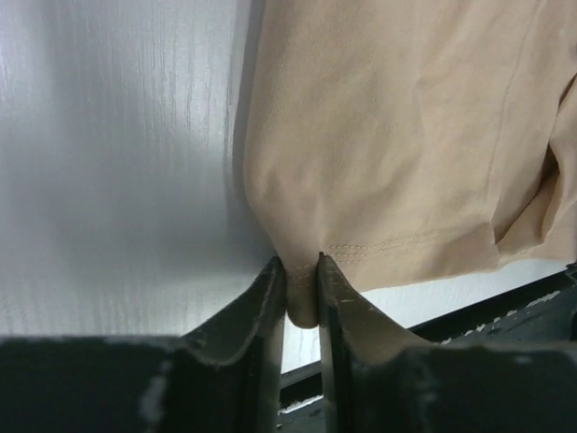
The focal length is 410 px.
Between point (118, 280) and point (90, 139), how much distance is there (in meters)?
0.043

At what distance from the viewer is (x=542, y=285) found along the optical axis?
292 mm

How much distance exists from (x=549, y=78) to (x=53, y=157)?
0.196 metres

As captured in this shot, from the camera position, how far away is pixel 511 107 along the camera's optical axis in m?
0.173

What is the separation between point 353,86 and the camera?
13.0 centimetres

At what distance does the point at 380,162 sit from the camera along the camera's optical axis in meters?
0.148

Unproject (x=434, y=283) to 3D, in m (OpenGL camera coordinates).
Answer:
(0.078, -0.036, -0.213)

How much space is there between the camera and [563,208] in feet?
0.664

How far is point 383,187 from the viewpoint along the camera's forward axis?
0.154 metres

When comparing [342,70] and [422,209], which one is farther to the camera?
[422,209]

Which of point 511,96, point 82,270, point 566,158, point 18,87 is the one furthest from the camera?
point 566,158

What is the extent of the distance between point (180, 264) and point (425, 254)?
0.110 m

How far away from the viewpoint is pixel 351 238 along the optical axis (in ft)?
0.513

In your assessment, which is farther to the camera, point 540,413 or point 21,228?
point 21,228

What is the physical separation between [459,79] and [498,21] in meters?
0.026

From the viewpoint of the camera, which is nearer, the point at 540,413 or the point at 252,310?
the point at 540,413

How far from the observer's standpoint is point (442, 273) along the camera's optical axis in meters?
0.191

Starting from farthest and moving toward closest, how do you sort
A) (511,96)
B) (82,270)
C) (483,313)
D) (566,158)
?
(483,313) > (566,158) > (511,96) > (82,270)

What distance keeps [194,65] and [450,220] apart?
13.0cm

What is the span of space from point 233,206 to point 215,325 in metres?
0.053

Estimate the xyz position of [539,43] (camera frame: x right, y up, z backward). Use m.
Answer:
(0.106, 0.073, -0.165)

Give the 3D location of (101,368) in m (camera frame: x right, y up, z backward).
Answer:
(-0.015, -0.012, -0.033)

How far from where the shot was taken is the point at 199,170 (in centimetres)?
12.1
